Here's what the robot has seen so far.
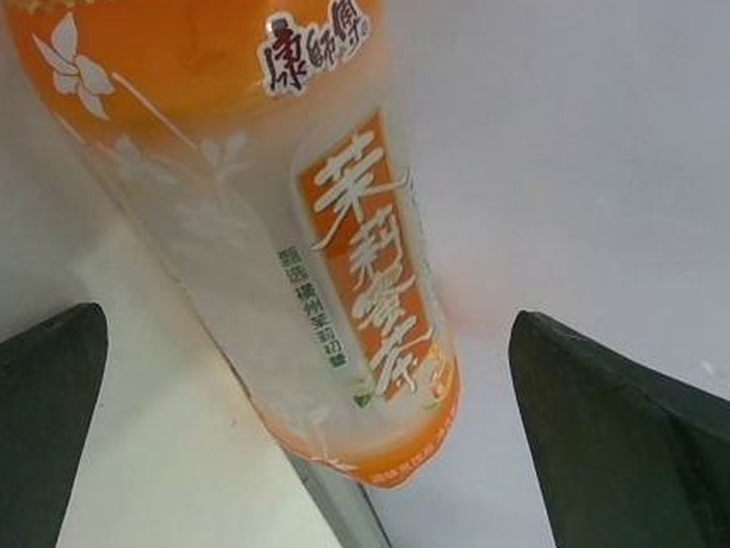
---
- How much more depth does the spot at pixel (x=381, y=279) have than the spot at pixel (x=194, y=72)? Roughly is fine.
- 0.06 meters
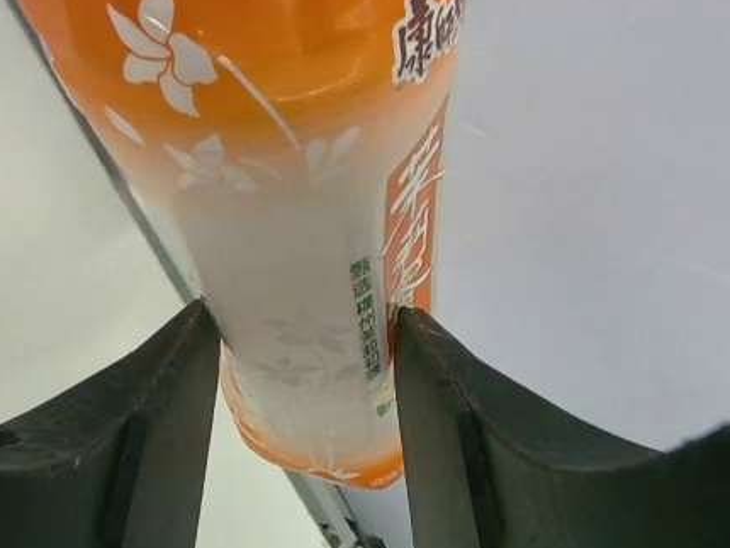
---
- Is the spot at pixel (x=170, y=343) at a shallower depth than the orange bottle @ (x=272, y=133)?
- no
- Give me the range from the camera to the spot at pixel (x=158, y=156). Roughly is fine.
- 0.09 meters
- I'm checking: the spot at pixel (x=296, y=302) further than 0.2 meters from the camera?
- no
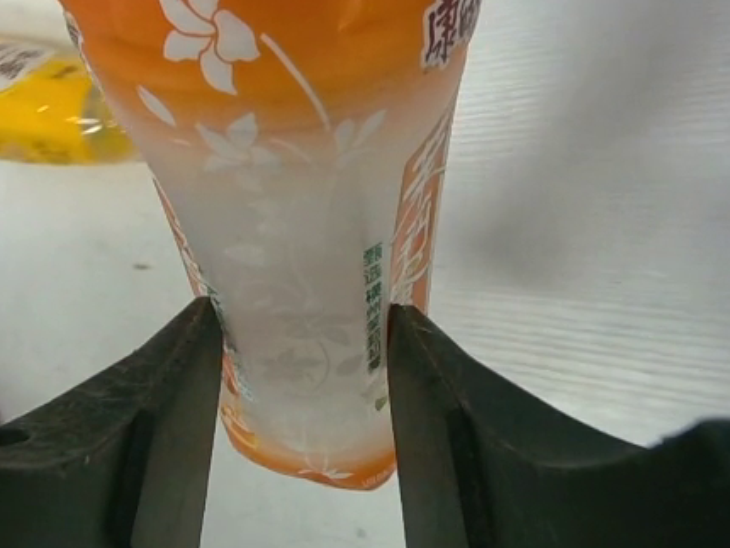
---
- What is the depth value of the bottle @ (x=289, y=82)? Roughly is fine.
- 0.08 meters
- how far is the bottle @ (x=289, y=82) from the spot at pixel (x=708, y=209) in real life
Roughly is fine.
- 0.19 meters
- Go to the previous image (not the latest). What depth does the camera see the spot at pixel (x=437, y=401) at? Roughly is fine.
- 0.10 meters
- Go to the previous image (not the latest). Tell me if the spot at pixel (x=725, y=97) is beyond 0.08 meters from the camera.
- yes
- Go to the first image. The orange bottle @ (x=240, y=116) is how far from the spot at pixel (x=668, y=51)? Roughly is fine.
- 0.07 meters
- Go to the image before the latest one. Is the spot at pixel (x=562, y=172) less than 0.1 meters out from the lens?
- no
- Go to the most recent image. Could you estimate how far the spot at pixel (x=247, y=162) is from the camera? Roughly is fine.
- 0.09 meters
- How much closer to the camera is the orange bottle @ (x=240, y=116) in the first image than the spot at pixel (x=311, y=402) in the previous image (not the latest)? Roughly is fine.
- 0.05 meters
